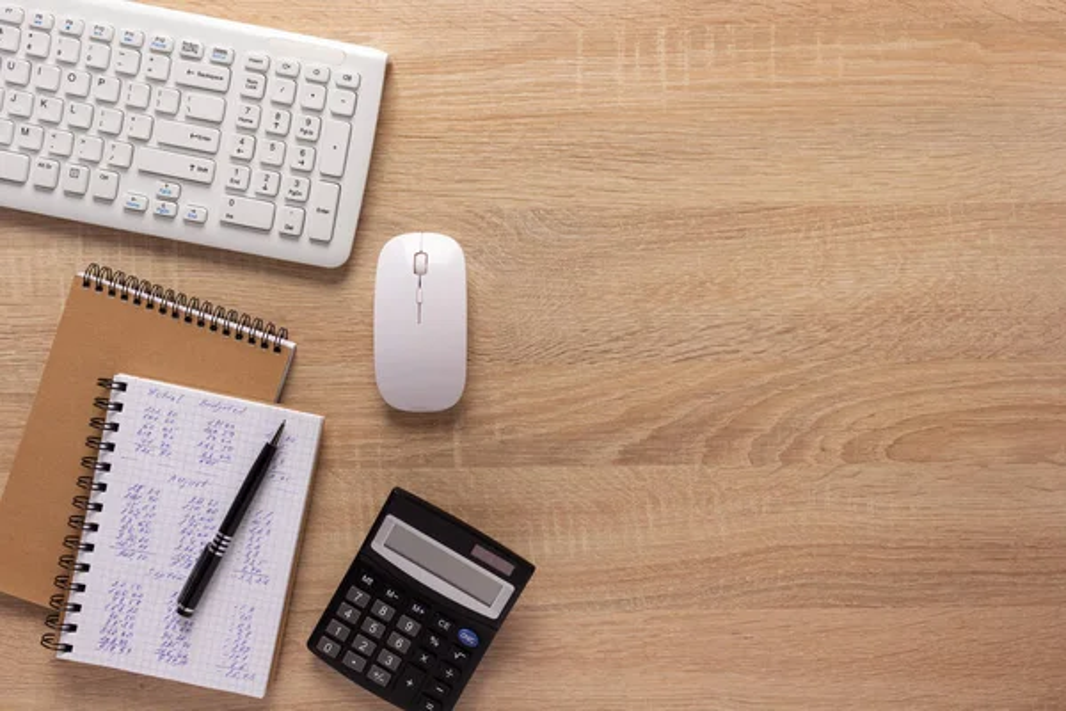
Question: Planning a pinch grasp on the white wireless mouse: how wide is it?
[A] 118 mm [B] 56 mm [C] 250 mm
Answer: B

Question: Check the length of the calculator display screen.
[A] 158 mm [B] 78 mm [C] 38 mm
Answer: B

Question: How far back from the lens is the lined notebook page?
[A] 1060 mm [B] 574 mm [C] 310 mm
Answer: A

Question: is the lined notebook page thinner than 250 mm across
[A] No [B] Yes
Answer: B

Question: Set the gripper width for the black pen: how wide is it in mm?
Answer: 11 mm

